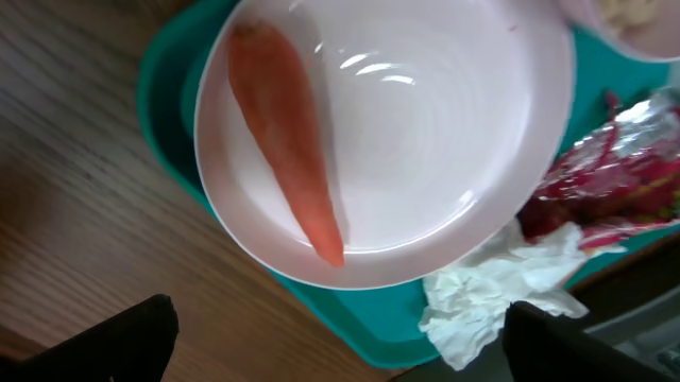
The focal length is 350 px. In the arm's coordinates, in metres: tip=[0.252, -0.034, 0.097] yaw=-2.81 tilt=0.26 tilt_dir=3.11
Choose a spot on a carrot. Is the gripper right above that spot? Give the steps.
Carrot: at (284, 138)
Going straight down, the gripper lands at: (298, 180)
Error right in the picture ≈ -0.005 m
Error up in the picture ≈ 0.022 m
Picture right, in the arm's axes = (cos(yaw), sin(yaw)) = (cos(-2.81), sin(-2.81)) = (-0.946, -0.326)
Picture up, in the arm's axes = (-sin(yaw), cos(yaw)) = (0.326, -0.946)
Move = error right * picture right + error up * picture up = -0.005 * (-0.946, -0.326) + 0.022 * (0.326, -0.946) = (0.012, -0.019) m
Goal = tip + move = (0.252, -0.034) + (0.012, -0.019) = (0.264, -0.053) m
Length of the move = sqrt(0.012^2 + (-0.019)^2) = 0.022 m
Lined up (within 0.02 m)? 0.022 >= 0.02, so no
